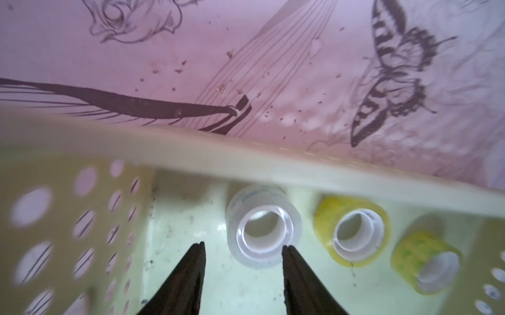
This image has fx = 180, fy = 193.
The approach-axis offset between the TCP and the tape roll at (353, 251) is 0.02 metres.
The side of the gripper that the tape roll at (353, 251) is on is the right.
